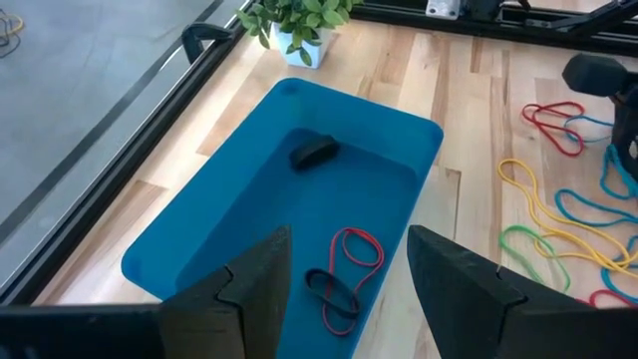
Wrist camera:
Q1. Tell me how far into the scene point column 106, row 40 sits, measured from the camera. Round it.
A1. 210 centimeters.

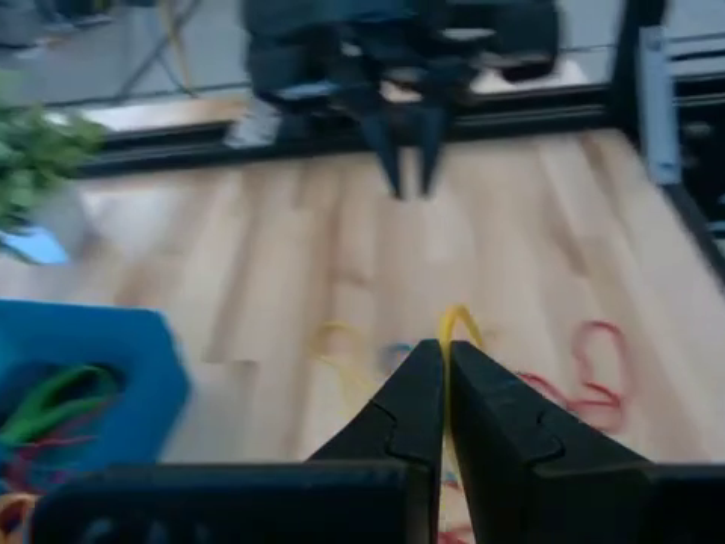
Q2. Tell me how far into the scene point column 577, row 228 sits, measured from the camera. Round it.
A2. 42 centimeters.

